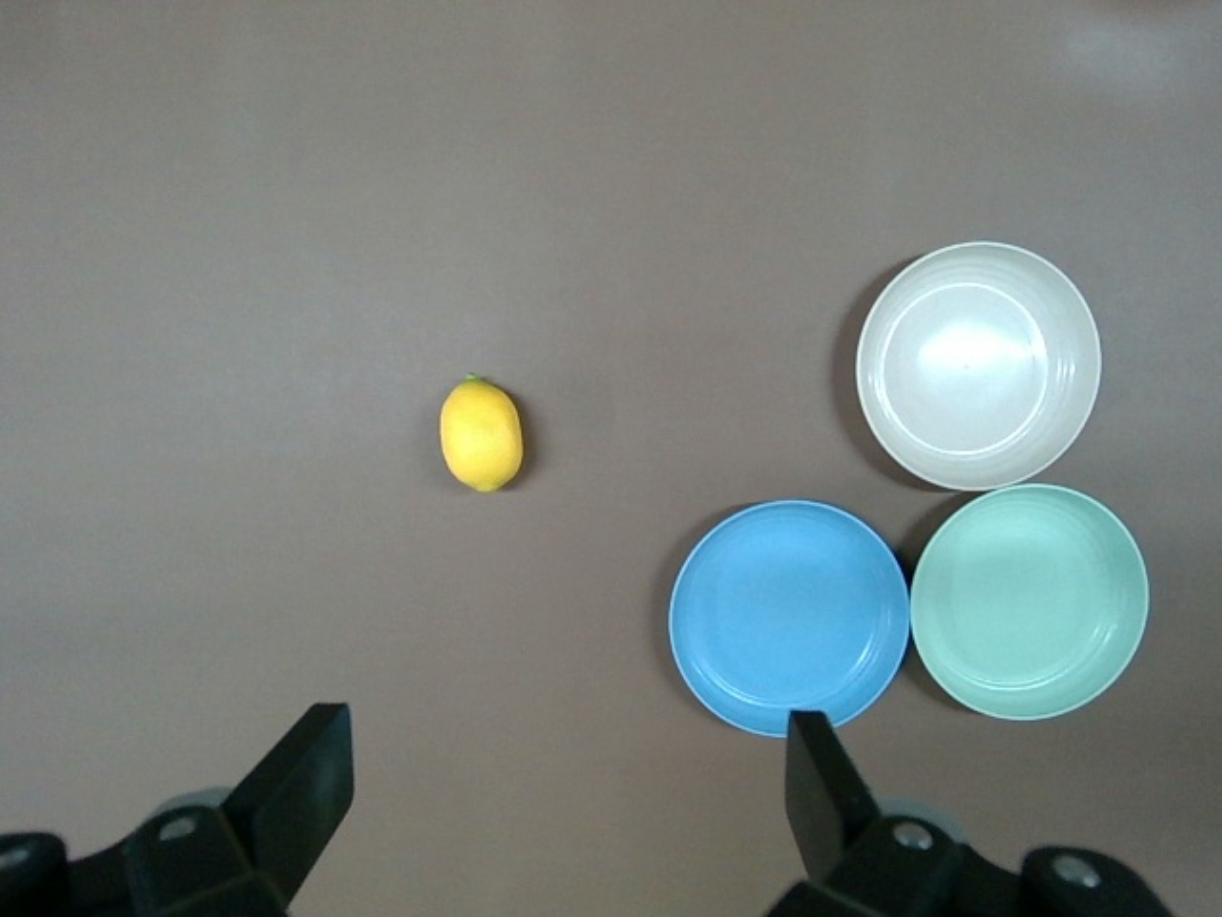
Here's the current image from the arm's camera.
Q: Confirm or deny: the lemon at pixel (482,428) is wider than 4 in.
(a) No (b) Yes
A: a
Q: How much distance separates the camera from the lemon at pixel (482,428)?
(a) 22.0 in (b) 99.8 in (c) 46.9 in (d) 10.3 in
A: a
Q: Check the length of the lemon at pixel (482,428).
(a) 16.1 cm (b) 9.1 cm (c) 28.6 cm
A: b
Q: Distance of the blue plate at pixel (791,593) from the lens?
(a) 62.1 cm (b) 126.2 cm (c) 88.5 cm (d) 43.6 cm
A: a
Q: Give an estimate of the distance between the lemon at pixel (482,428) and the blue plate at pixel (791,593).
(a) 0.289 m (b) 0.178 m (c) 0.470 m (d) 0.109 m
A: a
